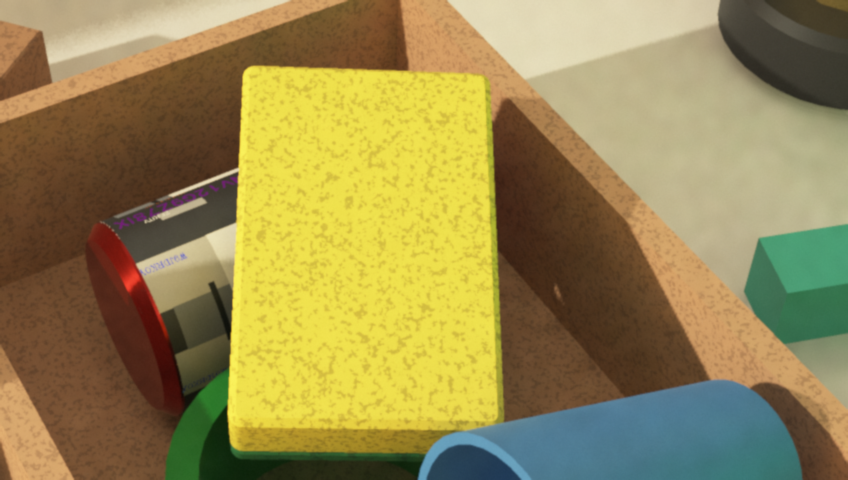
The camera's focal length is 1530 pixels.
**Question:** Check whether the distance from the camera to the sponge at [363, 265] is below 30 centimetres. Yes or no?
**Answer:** No

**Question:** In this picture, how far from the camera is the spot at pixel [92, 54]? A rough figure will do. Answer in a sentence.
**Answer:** The picture puts the spot at pixel [92, 54] at a depth of 63 centimetres.

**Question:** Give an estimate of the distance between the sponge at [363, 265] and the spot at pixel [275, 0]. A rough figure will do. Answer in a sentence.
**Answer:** The Euclidean distance from the sponge at [363, 265] to the spot at pixel [275, 0] measures 26 centimetres.

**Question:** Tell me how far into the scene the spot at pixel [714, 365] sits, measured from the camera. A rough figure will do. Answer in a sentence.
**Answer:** The z-distance from the camera to the spot at pixel [714, 365] is 45 centimetres.

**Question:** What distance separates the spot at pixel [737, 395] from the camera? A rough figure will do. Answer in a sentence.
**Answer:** The distance between the lens and the spot at pixel [737, 395] is 41 centimetres.

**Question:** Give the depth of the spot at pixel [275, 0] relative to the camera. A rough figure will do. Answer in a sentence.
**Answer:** Along the camera's viewing axis, the spot at pixel [275, 0] is 65 centimetres out.

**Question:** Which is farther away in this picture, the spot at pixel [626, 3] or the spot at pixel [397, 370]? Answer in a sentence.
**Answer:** As for the spot at pixel [626, 3] and the spot at pixel [397, 370], the farther away is the spot at pixel [626, 3].

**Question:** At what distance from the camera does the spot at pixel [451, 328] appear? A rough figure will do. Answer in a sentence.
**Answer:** The depth of the spot at pixel [451, 328] is 42 centimetres.

